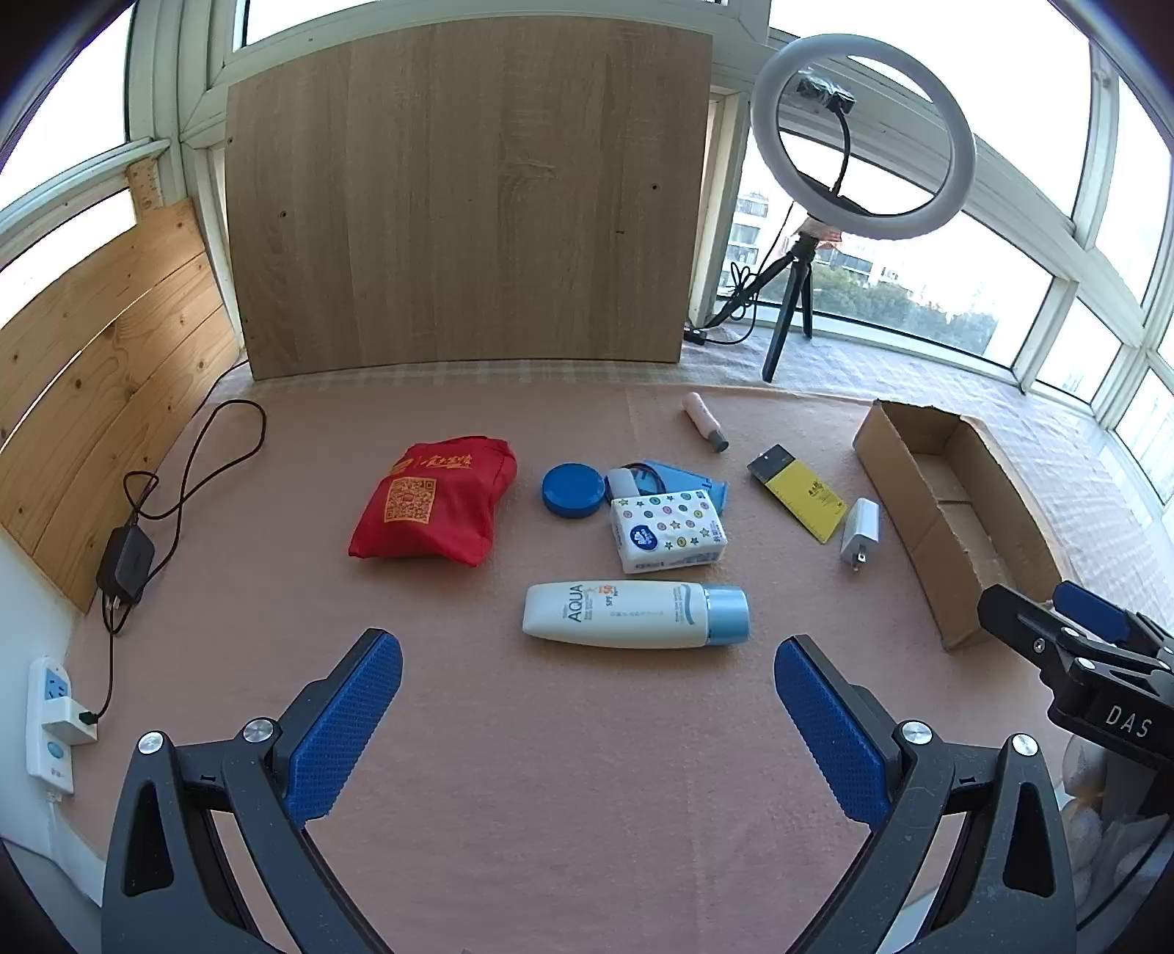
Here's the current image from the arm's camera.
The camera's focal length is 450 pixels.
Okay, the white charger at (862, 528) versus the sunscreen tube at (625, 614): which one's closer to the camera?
Should be the sunscreen tube.
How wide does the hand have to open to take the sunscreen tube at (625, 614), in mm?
Around 43 millimeters, I'd say.
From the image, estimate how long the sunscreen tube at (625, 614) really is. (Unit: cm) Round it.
I'd say 14 centimeters.
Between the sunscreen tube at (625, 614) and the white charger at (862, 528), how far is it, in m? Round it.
About 0.21 meters, straight-line.
